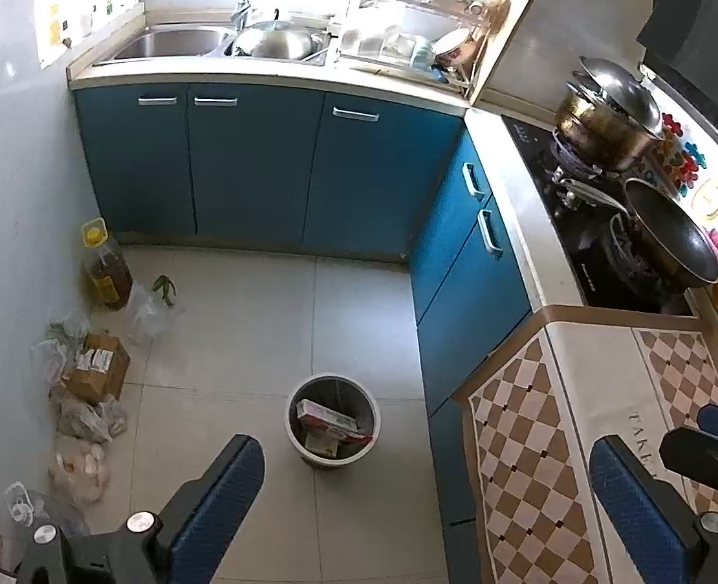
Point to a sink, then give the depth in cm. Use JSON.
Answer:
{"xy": [175, 41], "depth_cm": 112.6}

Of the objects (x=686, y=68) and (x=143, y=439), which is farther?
(x=143, y=439)

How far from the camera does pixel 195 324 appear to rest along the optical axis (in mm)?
1335

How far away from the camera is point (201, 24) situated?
1162 mm

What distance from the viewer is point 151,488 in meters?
0.971

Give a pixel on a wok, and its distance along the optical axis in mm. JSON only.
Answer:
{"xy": [670, 235], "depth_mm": 717}

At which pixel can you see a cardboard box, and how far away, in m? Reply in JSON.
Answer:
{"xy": [97, 358], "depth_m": 1.032}

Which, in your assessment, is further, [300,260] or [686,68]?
[300,260]

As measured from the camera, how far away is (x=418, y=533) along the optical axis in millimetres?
1031

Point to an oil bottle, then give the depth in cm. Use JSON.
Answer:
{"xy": [105, 264], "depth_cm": 115.1}

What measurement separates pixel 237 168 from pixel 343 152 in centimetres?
34.8

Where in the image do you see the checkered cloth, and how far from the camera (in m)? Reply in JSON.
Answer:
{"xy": [537, 465], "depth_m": 0.538}

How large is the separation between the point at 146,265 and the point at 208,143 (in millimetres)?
620

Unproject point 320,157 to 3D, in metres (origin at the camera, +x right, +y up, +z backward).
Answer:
(-0.130, 0.424, -1.188)

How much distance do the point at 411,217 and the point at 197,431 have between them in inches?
41.11

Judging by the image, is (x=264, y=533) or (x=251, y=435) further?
(x=251, y=435)

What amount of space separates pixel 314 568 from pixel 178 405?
0.660 m

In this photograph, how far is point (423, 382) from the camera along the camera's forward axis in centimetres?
135.2

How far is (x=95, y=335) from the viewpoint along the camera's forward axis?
107.7 centimetres

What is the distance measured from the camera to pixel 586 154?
2.840 feet

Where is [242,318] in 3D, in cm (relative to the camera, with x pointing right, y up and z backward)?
(-42.9, -9.3, -138.6)

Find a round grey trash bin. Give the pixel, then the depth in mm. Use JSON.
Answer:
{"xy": [333, 419], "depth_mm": 1026}

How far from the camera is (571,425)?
1.623 ft
